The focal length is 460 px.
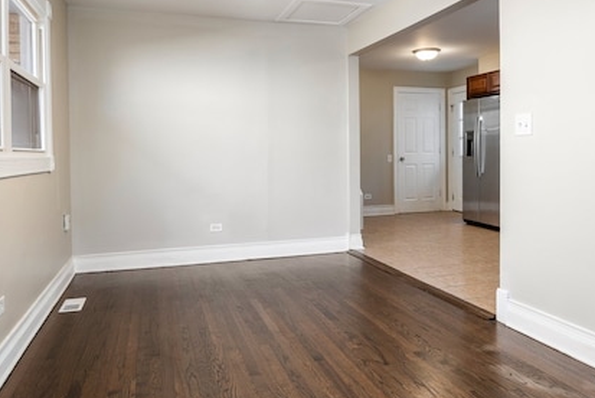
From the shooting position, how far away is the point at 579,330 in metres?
2.51

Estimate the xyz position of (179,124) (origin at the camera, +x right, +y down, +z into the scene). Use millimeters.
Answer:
(-1197, -765, 4705)

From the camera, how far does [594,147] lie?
2.35 meters

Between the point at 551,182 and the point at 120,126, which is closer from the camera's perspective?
the point at 551,182

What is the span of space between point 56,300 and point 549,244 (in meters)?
3.47

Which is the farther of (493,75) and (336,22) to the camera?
(493,75)

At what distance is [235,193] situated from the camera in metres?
4.95

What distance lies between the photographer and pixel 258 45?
4.88m

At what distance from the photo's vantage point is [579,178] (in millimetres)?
2443

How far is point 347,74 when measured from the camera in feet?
17.0

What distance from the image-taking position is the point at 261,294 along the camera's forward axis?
3.77 metres

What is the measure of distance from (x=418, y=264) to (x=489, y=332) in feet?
5.62

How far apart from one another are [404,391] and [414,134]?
21.4 ft

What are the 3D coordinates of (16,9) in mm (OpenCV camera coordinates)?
(-1806, -1225, 2951)

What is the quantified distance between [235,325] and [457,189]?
6.29 m

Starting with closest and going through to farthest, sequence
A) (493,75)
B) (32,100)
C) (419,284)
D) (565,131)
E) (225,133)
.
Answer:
(565,131), (32,100), (419,284), (225,133), (493,75)

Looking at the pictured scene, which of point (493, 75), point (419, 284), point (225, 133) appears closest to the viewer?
point (419, 284)

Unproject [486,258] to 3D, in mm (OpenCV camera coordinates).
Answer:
(1953, 607, 4776)

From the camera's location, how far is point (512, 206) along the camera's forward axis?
9.62 feet

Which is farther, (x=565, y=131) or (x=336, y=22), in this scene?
(x=336, y=22)

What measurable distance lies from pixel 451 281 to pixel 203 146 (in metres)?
2.74

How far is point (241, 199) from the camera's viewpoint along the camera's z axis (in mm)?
4974

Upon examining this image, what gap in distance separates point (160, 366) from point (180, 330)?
1.62 ft
